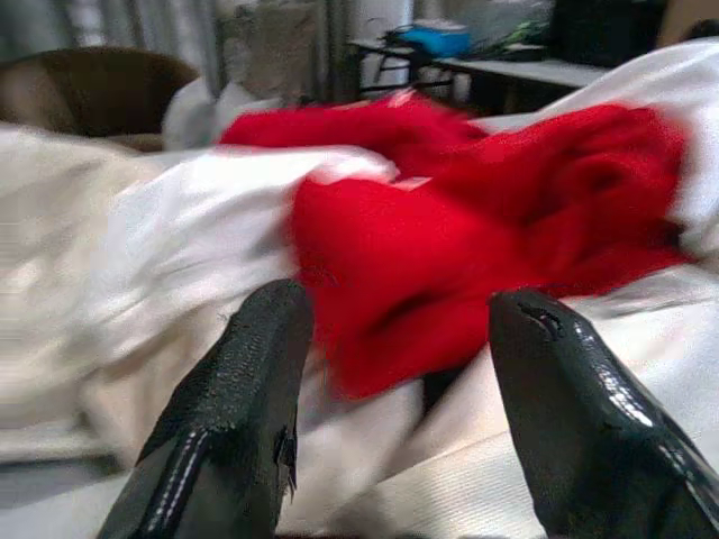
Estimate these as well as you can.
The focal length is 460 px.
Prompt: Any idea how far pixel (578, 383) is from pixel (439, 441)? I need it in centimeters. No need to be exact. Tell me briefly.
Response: Going straight from pixel (578, 383) to pixel (439, 441) covers 9 centimetres.

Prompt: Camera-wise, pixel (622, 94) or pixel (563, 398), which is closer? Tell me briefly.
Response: Weighing pixel (622, 94) against pixel (563, 398) for camera distance, the nearer is pixel (563, 398).

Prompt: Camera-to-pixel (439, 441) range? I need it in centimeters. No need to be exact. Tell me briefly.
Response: In camera coordinates, pixel (439, 441) has a depth of 15 centimetres.

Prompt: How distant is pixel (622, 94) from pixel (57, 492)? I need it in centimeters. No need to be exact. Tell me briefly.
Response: The 3D distance between pixel (57, 492) and pixel (622, 94) comes to 40 centimetres.

